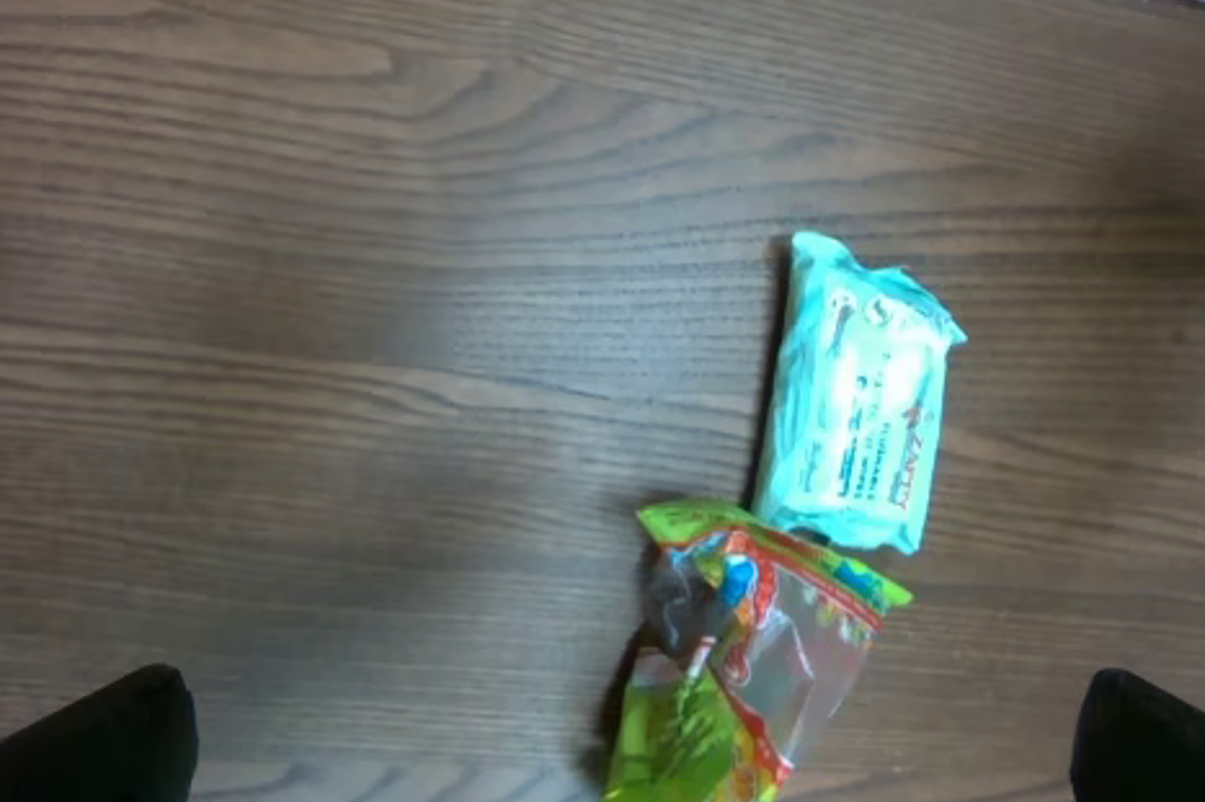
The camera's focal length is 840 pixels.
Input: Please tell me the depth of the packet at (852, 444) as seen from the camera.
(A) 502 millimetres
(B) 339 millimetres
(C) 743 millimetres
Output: (B) 339 millimetres
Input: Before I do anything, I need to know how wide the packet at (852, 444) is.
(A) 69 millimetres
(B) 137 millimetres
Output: (A) 69 millimetres
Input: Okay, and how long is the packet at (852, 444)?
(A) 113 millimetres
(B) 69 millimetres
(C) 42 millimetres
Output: (A) 113 millimetres
